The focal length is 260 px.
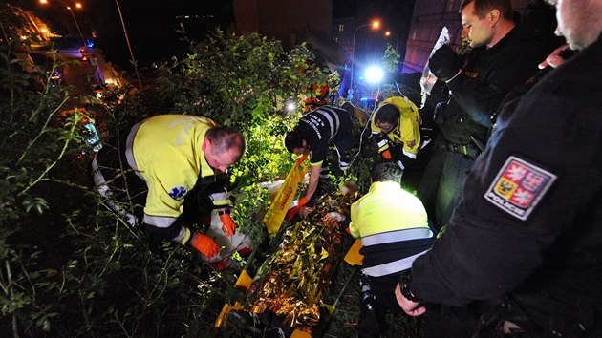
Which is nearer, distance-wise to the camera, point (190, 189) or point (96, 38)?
point (190, 189)

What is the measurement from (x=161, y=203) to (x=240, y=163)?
4.46ft

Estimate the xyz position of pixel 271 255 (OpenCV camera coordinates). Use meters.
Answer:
(-0.33, 0.99, 3.00)

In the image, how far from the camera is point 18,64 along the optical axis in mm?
1794

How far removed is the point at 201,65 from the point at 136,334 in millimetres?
2982

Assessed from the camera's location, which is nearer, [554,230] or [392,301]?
[554,230]

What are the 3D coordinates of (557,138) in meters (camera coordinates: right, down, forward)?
(0.77, -0.09, 0.79)

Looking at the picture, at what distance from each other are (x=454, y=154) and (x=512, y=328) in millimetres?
2032

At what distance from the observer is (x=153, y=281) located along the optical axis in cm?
265

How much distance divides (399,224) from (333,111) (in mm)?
2268

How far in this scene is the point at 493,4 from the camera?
219 cm

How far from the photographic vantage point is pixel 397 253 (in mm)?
2221

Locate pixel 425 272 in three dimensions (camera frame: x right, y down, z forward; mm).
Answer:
(545, 453, 1148)

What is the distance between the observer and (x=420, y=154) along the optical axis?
18.1ft

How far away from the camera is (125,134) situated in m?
2.64

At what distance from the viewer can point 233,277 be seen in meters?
2.81

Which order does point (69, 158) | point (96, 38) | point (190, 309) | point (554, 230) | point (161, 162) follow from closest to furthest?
point (554, 230) < point (161, 162) < point (190, 309) < point (69, 158) < point (96, 38)

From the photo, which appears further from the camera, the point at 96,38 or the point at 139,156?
the point at 96,38

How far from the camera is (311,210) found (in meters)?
3.53

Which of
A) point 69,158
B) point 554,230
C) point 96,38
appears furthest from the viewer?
point 96,38

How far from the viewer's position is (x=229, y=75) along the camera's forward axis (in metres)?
3.29

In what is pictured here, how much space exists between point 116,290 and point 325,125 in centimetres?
302

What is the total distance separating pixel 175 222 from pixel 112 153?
1008 millimetres
